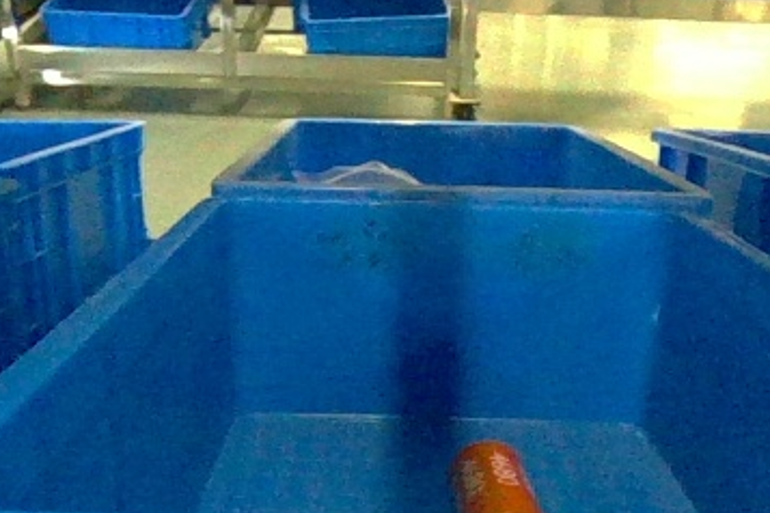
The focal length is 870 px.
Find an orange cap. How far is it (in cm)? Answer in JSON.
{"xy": [495, 496], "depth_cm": 45.6}
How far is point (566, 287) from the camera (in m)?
0.595
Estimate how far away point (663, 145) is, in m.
0.996
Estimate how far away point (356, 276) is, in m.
0.592
